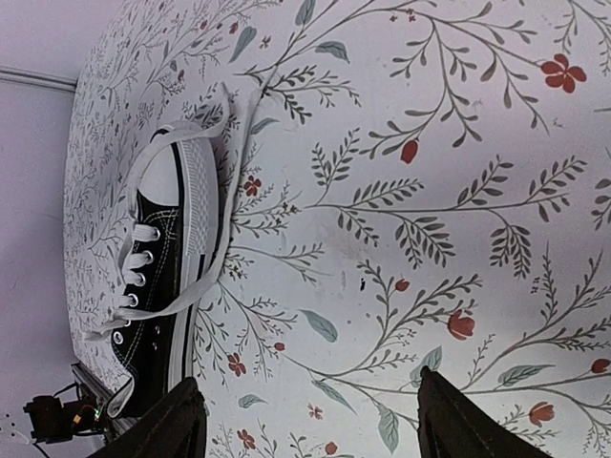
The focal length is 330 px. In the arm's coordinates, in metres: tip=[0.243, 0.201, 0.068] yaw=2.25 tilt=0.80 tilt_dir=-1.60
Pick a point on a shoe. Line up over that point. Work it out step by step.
Shoe: at (158, 287)
Where the gripper would land: (392, 342)
Error right in the picture ≈ -0.146 m
Error up in the picture ≈ 0.019 m
Picture right, in the arm's axes = (cos(yaw), sin(yaw)) = (cos(2.25), sin(2.25)) = (-0.628, 0.778)
Picture up, in the arm's axes = (-sin(yaw), cos(yaw)) = (-0.778, -0.628)
Move = error right · picture right + error up · picture up = -0.146 · (-0.628, 0.778) + 0.019 · (-0.778, -0.628) = (0.077, -0.126) m
Target = tip + move = (0.243, 0.201) + (0.077, -0.126) = (0.320, 0.075) m
Distance to move = √(0.077² + (-0.126)²) = 0.148 m
Lined up before the move (within 0.02 m)? 0.148 ≥ 0.02, so no
